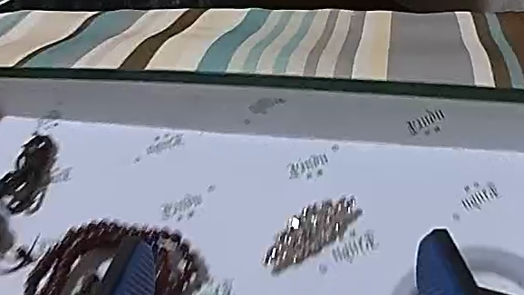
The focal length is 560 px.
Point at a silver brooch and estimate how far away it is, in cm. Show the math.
Pixel: (316, 223)
Edge pixels: (264, 259), (355, 203)
Span in pixels = sqrt((355 - 264)**2 + (259 - 203)**2) = 107 px
Physical span ~ 4.4 cm
Depth = focal length * physical span / span in pixels = 560 * 4.4 / 107 = 23.0 cm
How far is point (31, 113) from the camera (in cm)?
29.3
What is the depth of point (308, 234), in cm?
22.0
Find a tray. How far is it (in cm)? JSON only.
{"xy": [216, 158], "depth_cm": 25.8}
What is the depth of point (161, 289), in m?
0.198
